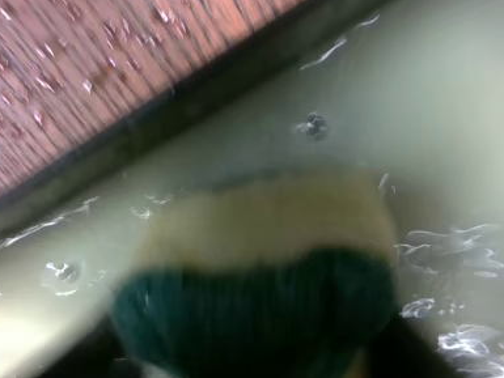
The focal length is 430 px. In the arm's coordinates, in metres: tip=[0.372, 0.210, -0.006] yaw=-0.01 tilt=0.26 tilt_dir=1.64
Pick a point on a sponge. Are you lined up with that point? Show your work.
Sponge: pixel (255, 301)
Where the gripper would land: (250, 300)
Error right in the picture ≈ 0.001 m
Error up in the picture ≈ 0.010 m
Picture right, in the arm's axes = (cos(yaw), sin(yaw)) = (cos(-0.01), sin(-0.01)) = (1.000, -0.010)
Picture up, in the arm's axes = (-sin(yaw), cos(yaw)) = (0.010, 1.000)
Move = error right × picture right + error up × picture up = 0.001 × (1.000, -0.010) + 0.010 × (0.010, 1.000) = (0.001, 0.010) m
New position = tip + move = (0.372, 0.210) + (0.001, 0.010) = (0.373, 0.220) m
Length of the move = √(0.001² + 0.010²) = 0.010 m
Lined up (within 0.02 m)? 0.010 < 0.02, so yes
